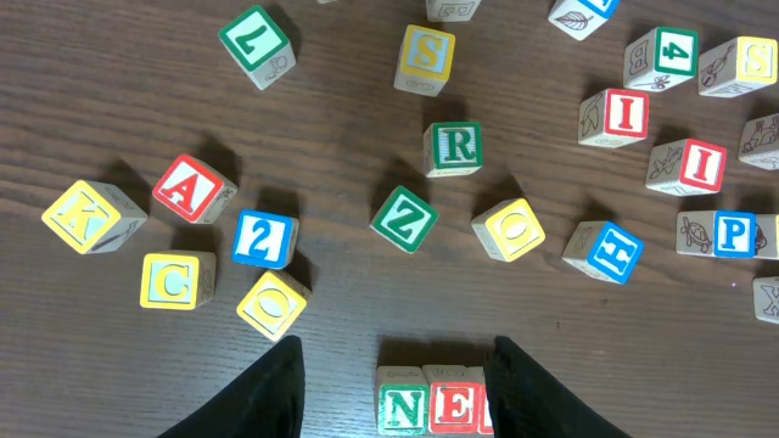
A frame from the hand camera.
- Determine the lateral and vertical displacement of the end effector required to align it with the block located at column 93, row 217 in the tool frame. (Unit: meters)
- The alignment correction needed for the block located at column 93, row 217 in the gripper's frame is 0.162 m left and 0.020 m down.
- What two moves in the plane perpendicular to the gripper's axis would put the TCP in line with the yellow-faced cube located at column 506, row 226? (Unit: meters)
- It's 0.070 m right and 0.037 m down in the gripper's frame.
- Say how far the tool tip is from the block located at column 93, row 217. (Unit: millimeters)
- Something like 203 mm.
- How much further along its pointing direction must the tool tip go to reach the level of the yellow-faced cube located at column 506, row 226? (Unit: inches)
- 5.6 in in the pointing direction.
